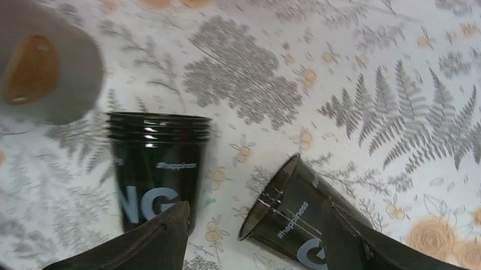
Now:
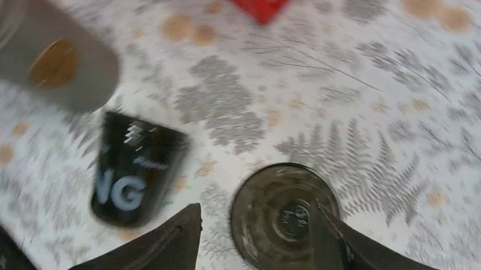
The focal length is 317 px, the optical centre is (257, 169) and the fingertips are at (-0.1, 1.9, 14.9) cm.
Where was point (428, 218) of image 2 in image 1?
out of view
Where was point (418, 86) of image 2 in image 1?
[464, 8]
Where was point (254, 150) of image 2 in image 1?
[295, 120]
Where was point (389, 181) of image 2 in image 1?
[451, 121]
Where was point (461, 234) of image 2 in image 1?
out of view
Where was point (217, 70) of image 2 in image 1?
[226, 33]
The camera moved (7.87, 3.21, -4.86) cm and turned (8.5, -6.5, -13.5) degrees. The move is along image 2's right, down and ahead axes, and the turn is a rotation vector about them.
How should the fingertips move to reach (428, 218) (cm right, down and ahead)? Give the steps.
In image 1: out of view, so can't triangulate
Depth ≈ 30.5 cm
Right of the camera ≈ 16.6 cm
Down from the camera ≈ 4.9 cm
Offset = (right, down, depth) - fingertips = (16.6, 4.9, 30.5) - (-0.1, 1.9, 14.9) = (16.7, 3.0, 15.6) cm
If I closed now, would that point be between the fingertips? no
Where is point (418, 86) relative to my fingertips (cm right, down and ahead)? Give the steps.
In image 1: (464, 8)
Lens distortion: small
Corrected for the turn = (464, 8) rotated by (-8.5, 6.5, 13.5) degrees = (535, 109)
Shift in x = 535 - 418 = 117 px
Pixels from centre = 535 - 257 = 278 px
Depth = (focal length × move right - pixels from centre × move ahead) / shift = (317 × 7.87 - 278 × (-4.86)) / 117 = (2494.79 - (-1351.08)) / 117 = 3845.87 / 117 = 32.9 cm
Right of the camera ≈ 16.9 cm
Down from the camera ≈ -8.7 cm
Offset = (right, down, depth) - fingertips = (16.9, -8.7, 32.9) - (-0.1, 1.9, 14.9) = (17.0, -10.6, 18.0) cm
If I closed now, would that point be between the fingertips? no
